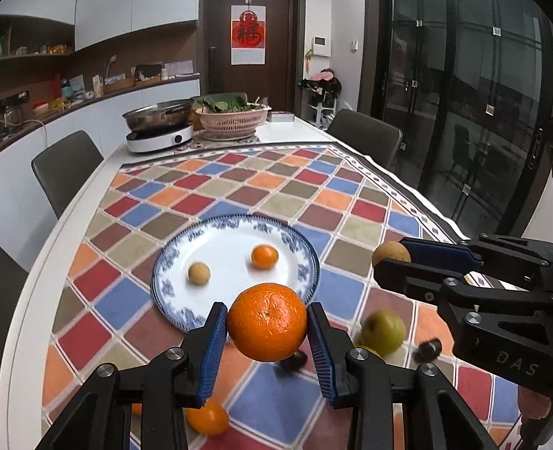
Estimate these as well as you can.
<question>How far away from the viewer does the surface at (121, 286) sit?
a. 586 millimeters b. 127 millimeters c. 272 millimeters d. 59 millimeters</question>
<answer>c</answer>
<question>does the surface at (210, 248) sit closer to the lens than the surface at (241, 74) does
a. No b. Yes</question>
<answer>b</answer>
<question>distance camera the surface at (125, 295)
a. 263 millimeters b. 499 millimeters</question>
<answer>a</answer>
